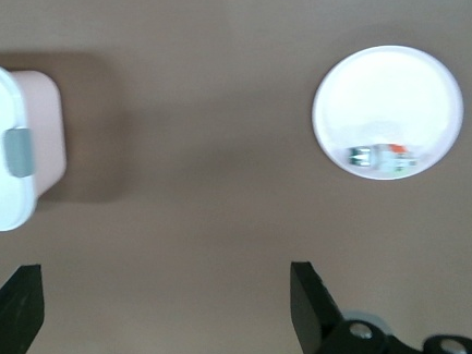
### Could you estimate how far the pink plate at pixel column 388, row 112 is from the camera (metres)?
around 0.575 m

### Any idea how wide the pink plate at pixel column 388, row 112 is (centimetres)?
around 19.1 cm

